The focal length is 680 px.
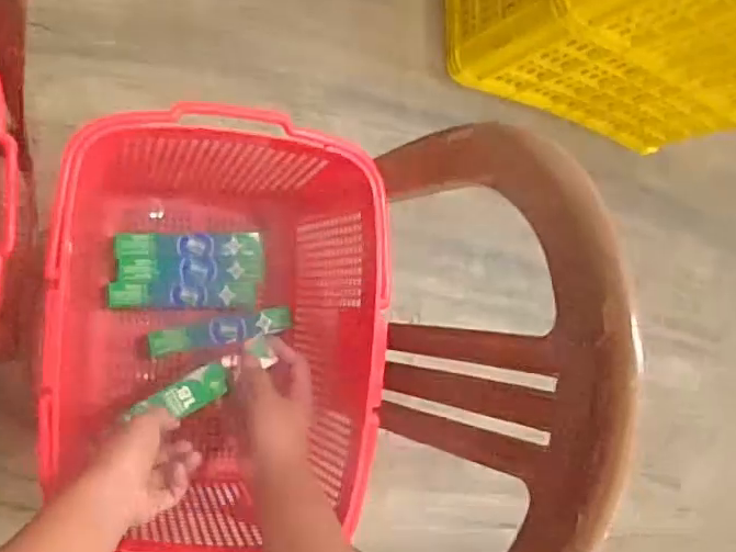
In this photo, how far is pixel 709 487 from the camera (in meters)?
1.596

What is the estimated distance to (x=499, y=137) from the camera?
511 mm

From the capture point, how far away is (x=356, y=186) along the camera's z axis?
62.0cm

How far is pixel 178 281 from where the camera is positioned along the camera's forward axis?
0.719 meters

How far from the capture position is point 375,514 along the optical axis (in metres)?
1.291

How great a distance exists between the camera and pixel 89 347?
27.30 inches

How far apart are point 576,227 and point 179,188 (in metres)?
0.439

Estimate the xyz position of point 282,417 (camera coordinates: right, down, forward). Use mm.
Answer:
(-74, 123, 582)

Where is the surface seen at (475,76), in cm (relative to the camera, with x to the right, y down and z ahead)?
(24.3, -40.6, 134.9)

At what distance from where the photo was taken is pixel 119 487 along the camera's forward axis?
46.2 cm

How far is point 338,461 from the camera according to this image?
619 mm

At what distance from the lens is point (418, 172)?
582mm

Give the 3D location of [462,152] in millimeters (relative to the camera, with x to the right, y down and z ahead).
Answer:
(78, -98, 531)
